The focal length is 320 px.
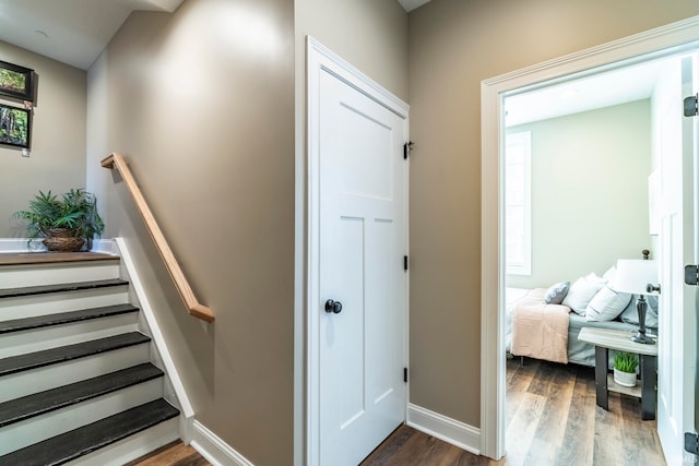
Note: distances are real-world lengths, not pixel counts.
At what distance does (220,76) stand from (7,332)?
6.14 feet

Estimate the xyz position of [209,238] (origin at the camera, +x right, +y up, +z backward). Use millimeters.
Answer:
(-782, -30, -1756)

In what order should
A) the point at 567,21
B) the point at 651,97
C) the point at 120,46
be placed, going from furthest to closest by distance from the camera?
1. the point at 651,97
2. the point at 120,46
3. the point at 567,21

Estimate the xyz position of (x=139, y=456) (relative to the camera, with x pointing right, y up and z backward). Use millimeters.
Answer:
(-1147, -1222, -1720)

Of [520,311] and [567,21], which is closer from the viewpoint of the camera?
[567,21]

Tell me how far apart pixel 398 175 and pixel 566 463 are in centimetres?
187

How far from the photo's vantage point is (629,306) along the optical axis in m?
2.80

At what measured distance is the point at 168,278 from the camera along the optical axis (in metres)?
2.09

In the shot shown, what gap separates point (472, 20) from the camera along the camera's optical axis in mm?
1821

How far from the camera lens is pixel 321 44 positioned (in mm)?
1436

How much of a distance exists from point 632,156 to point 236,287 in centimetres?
458

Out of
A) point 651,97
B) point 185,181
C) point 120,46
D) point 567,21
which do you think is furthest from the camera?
point 651,97

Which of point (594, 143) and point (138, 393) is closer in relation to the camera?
point (138, 393)

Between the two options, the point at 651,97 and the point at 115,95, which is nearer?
the point at 115,95

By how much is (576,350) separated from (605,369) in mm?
545

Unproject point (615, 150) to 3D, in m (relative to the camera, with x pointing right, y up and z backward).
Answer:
(3.21, 1.00, -3.80)

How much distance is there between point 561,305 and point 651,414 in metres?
1.20

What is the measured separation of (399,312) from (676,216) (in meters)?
1.49

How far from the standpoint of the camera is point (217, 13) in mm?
1711

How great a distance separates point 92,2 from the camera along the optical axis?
2367mm

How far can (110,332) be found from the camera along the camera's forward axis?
2.21 metres

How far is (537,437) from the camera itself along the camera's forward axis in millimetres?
1952

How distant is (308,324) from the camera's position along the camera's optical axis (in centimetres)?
138
